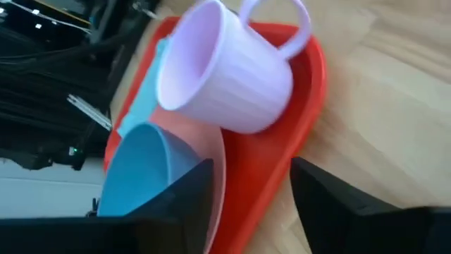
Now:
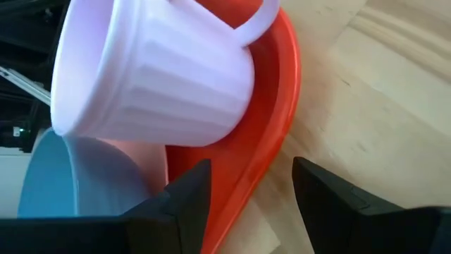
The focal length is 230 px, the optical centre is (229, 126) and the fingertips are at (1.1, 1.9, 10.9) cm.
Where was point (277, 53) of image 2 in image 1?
[309, 64]
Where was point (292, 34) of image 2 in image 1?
[320, 50]
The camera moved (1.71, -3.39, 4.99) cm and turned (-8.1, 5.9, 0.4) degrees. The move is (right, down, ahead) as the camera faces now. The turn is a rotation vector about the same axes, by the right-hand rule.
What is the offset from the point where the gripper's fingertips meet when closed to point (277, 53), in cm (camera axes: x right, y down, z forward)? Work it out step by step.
Match in image 1: (309, 64)
Lens distortion: small, but the shift is too small to rely on once the turn is undone
Depth by eye ≈ 12.8 cm
Right of the camera = (x − centre x) × depth ÷ focal length = (277 − 229) × 12.8 ÷ 230 = 2.7 cm
Down from the camera = (y − centre y) × depth ÷ focal length = (53 − 126) × 12.8 ÷ 230 = -4.1 cm
Offset = (right, down, depth) − fingertips = (2.7, -4.1, 12.8) − (1.1, 1.9, 10.9) = (1.6, -6.0, 1.9) cm
Would closing now pinch that exact spot? no
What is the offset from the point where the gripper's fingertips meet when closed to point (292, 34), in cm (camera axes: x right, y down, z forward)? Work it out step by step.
Match in image 1: (320, 50)
Lens distortion: small
Without the rotation = (320, 50) rotated by (8.1, -5.9, -0.4) degrees = (297, 15)
Disparity in y = 15 − 34 = -19 px
Pixels from centre = 15 − 126 = -111 px
Depth = (focal length × move down − pixels from centre × move ahead) ÷ disparity = (230 × (-3.39) − (-111) × 4.99) ÷ (-19) = (-779.7 − (-553.89)) ÷ (-19) = -225.81 ÷ (-19) = 11.9 cm
Right of the camera = (x − centre x) × depth ÷ focal length = (292 − 229) × 11.9 ÷ 230 = 3.3 cm
Down from the camera = (y − centre y) × depth ÷ focal length = (34 − 126) × 11.9 ÷ 230 = -4.8 cm
Offset = (right, down, depth) − fingertips = (3.3, -4.8, 11.9) − (1.1, 1.9, 10.9) = (2.2, -6.7, 1.0) cm
Would closing now pinch that exact spot? no
